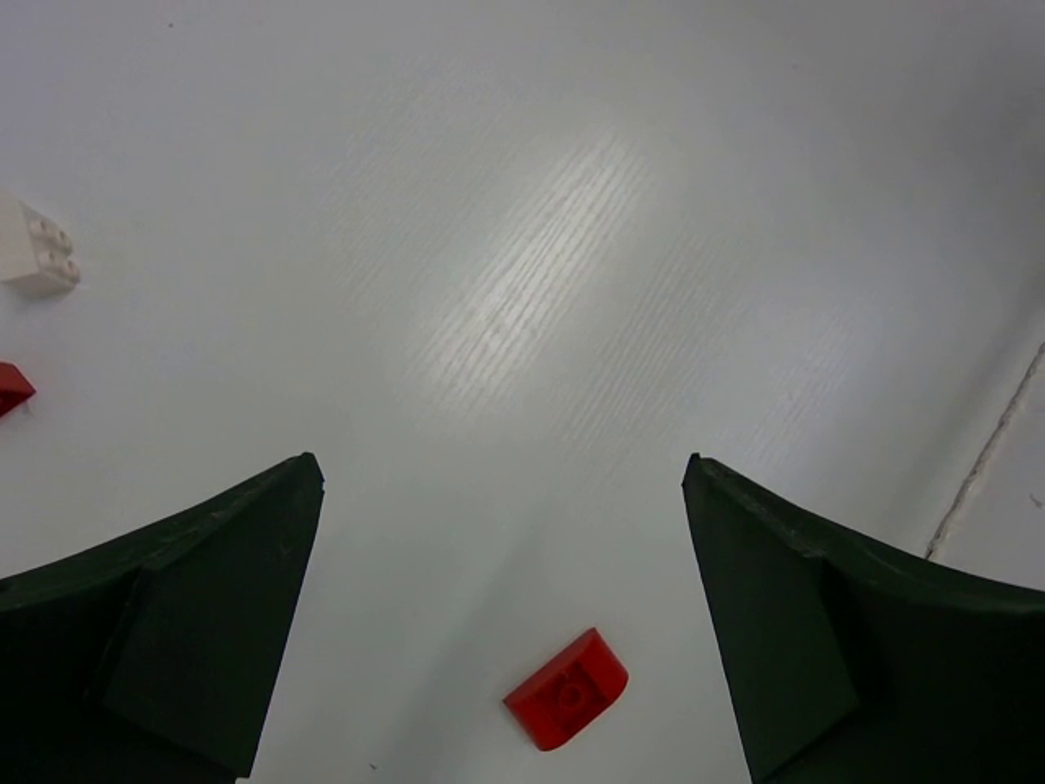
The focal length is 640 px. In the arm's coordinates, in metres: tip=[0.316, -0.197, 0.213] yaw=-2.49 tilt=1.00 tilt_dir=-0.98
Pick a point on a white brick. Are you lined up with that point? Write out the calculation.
White brick: at (36, 255)
Spot straight below the gripper: (480, 474)
Offset right in the image ≈ -0.214 m
Offset up in the image ≈ 0.105 m
Image right, in the arm's axes = (cos(yaw), sin(yaw)) = (cos(-2.49), sin(-2.49)) = (-0.795, -0.606)
Image up, in the arm's axes = (-sin(yaw), cos(yaw)) = (0.606, -0.795)
Move = offset right · image right + offset up · image up = -0.214 · (-0.795, -0.606) + 0.105 · (0.606, -0.795) = (0.234, 0.046) m
New position = tip + move = (0.316, -0.197) + (0.234, 0.046) = (0.550, -0.151) m
Distance to move = √(0.234² + 0.046²) = 0.238 m
Lined up (within 0.02 m)? 0.238 ≥ 0.02, so no
